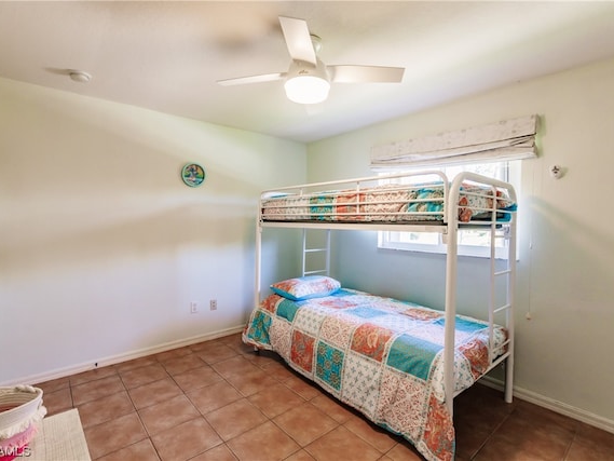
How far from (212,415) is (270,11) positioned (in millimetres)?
2405

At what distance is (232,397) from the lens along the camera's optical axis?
7.49ft

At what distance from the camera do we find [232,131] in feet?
11.6

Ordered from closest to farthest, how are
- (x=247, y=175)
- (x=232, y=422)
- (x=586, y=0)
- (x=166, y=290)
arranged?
(x=586, y=0), (x=232, y=422), (x=166, y=290), (x=247, y=175)

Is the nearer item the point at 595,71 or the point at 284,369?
the point at 595,71

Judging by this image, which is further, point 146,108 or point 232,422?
point 146,108

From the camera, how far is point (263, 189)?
3792mm

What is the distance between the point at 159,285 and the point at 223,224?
2.96ft

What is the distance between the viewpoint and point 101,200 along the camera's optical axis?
2720mm

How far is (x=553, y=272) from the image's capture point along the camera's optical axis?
2196 millimetres

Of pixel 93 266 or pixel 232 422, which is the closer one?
pixel 232 422

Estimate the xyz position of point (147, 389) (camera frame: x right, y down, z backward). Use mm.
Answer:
(-1224, 1214, -2393)

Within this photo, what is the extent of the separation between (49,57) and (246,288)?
262 centimetres

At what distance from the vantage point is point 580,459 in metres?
1.74

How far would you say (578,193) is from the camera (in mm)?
2089

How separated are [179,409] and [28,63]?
252 centimetres

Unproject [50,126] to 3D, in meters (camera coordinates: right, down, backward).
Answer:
(-2.04, -0.82, -2.48)

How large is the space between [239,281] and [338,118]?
2.07 m

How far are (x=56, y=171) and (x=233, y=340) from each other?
87.7 inches

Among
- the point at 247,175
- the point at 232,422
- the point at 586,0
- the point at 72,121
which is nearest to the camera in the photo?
the point at 586,0

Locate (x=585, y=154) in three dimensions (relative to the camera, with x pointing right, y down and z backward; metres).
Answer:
(1.81, -0.49, -2.07)

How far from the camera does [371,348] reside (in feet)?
6.72

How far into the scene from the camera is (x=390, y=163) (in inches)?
122
